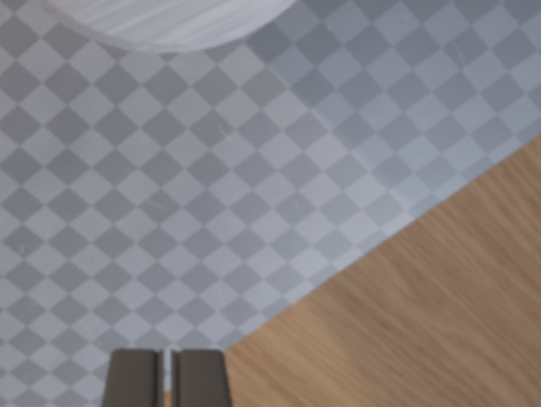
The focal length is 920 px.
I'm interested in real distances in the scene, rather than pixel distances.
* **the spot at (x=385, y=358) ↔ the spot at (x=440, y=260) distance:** 0.23 m
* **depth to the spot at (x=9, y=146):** 0.32 m
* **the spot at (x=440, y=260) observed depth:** 1.60 m
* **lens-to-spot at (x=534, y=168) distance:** 1.51 m
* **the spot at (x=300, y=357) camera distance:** 1.69 m
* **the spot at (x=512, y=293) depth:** 1.66 m
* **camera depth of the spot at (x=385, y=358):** 1.72 m
